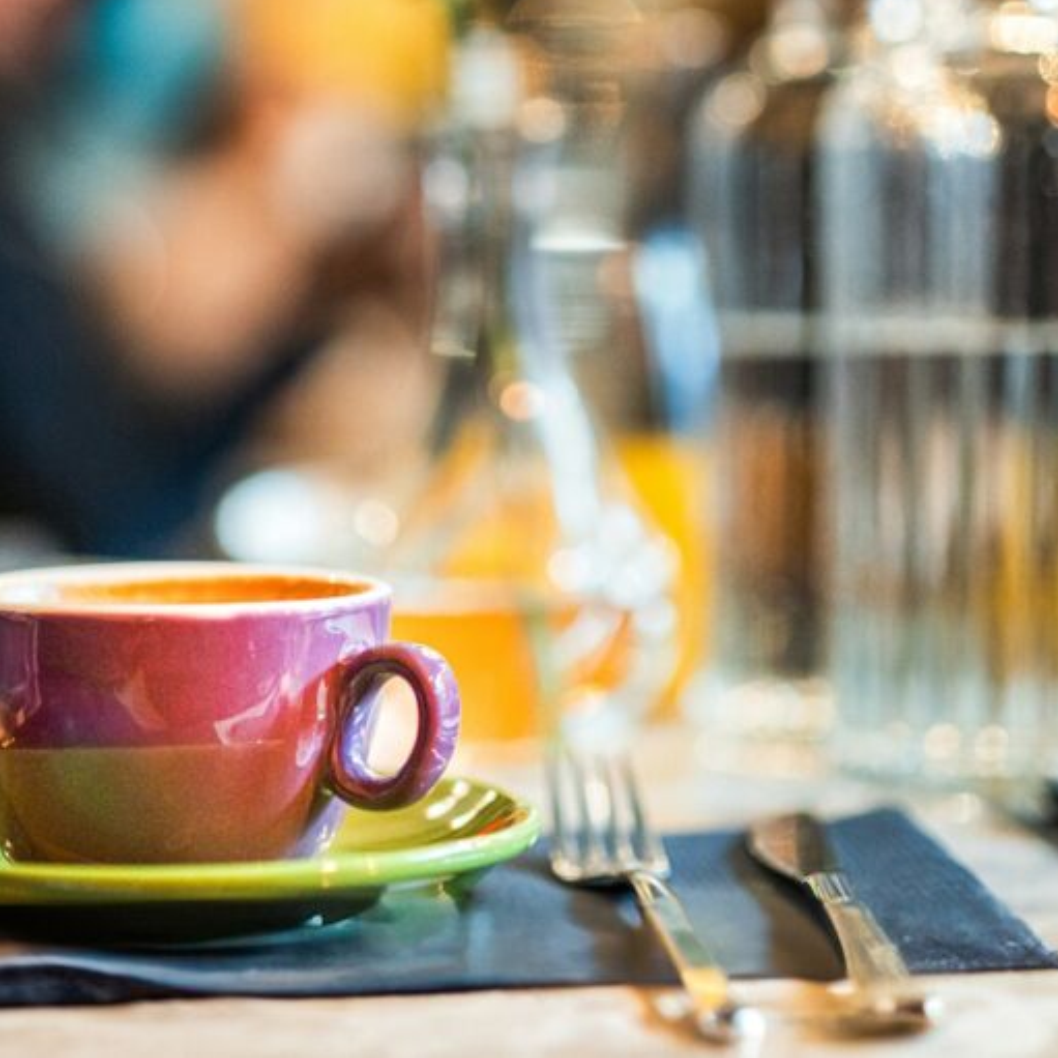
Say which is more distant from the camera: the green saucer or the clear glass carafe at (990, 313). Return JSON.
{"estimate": "clear glass carafe"}
